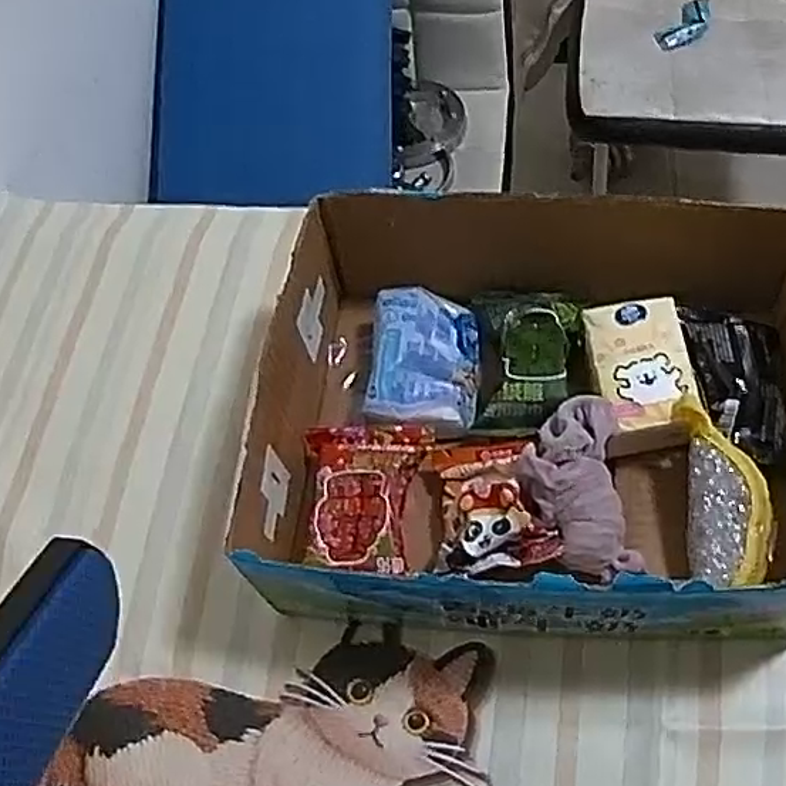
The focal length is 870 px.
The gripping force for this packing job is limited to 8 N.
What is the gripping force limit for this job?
8 N
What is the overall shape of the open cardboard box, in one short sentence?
The open cardboard box is rectangular.
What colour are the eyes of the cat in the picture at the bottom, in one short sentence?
The cat's eyes are yellow.
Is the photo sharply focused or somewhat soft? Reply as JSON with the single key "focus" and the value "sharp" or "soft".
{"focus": "soft"}
